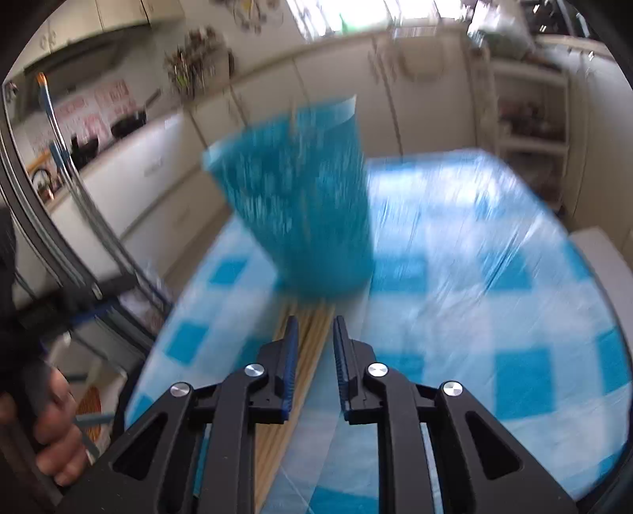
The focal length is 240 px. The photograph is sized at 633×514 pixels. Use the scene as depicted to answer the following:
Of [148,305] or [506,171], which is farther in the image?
[148,305]

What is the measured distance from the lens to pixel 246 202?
0.504 feet

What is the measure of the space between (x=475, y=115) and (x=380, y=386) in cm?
113.2

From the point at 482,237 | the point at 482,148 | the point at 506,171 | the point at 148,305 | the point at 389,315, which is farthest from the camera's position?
the point at 482,148

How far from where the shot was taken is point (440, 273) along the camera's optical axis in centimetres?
21.3

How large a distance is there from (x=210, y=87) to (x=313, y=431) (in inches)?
76.81

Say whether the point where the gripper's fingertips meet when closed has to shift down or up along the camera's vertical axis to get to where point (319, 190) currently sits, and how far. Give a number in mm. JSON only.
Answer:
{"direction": "up", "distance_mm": 84}

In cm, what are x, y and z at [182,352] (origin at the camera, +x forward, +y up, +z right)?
(23.8, -10.1, -15.4)

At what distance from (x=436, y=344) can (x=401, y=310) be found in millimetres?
46

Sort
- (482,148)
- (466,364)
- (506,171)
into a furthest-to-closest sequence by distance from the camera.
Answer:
(482,148) → (506,171) → (466,364)

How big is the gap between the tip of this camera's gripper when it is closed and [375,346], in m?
0.079

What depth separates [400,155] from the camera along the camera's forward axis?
1004mm

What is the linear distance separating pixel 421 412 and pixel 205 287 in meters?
0.311

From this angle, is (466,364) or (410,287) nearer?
(466,364)

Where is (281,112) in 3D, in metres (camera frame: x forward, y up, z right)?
(1.007, 0.736, -0.168)

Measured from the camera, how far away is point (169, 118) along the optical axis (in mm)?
969

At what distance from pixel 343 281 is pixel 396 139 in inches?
38.97

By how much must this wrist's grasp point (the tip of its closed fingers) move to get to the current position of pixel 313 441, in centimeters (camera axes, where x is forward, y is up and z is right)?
(1.1, -8.9, -0.3)

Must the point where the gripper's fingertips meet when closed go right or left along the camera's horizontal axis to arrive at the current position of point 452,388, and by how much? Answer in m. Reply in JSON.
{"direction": "right", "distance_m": 0.043}

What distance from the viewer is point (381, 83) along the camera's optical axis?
77.4cm

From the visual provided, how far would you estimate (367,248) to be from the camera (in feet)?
0.713

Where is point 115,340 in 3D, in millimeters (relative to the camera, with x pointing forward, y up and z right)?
(367, -161, -429)

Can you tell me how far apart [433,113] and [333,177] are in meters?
0.989

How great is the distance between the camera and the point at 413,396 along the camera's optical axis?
62 millimetres

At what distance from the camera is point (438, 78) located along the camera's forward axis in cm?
66.6

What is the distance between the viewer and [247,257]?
0.329m
